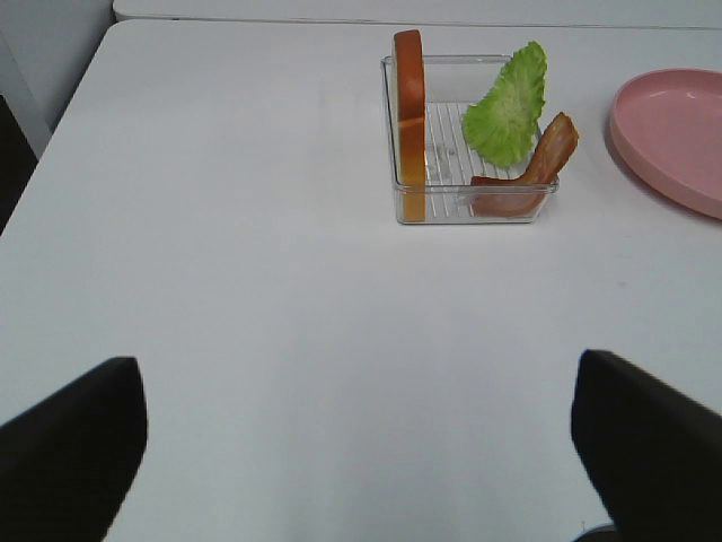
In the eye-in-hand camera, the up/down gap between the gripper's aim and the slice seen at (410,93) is 3.2 centimetres up.
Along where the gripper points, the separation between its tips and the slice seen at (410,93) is 31.7 centimetres.
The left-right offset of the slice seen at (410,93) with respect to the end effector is 4.2 centimetres to the right.
